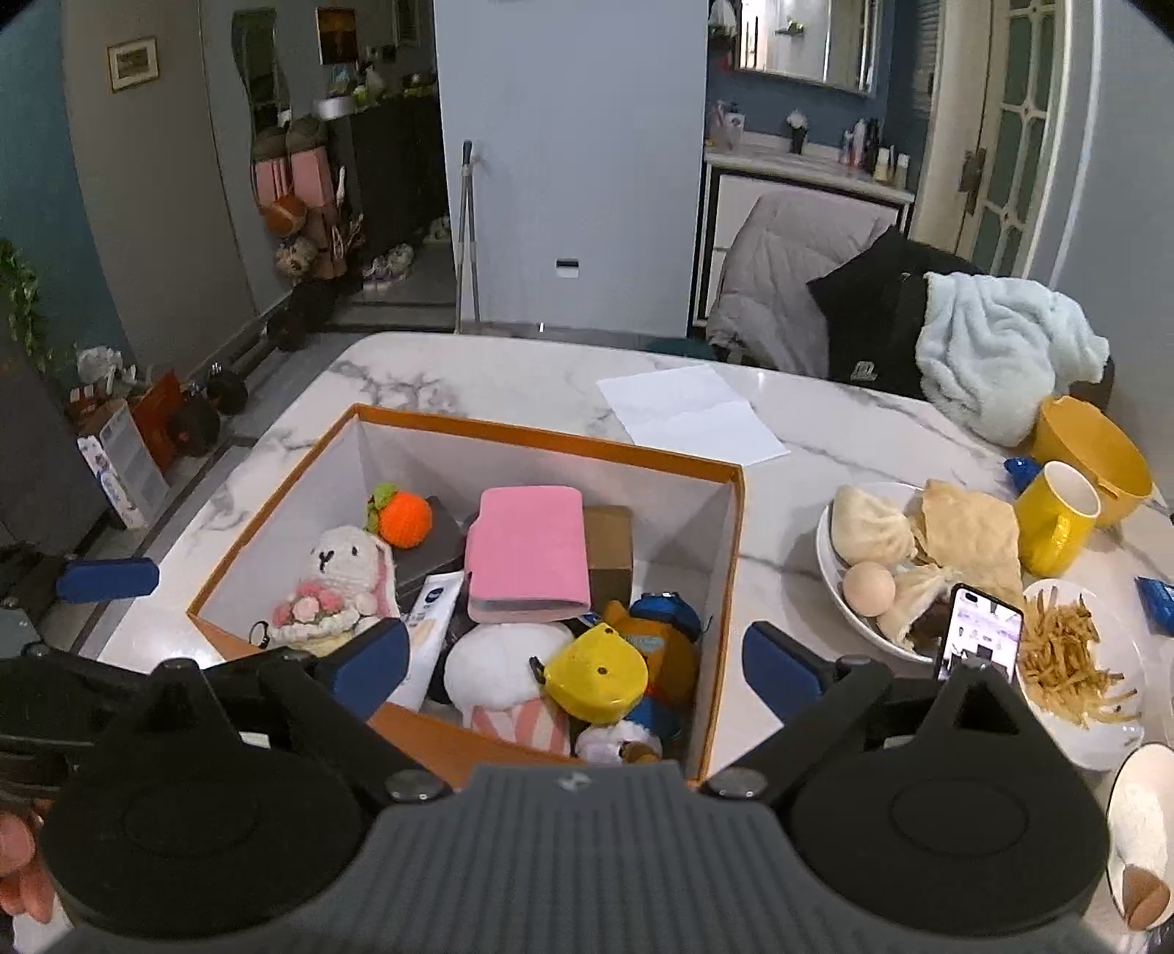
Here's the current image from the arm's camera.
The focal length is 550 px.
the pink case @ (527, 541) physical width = 3 inches
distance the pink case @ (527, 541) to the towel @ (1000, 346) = 24 inches
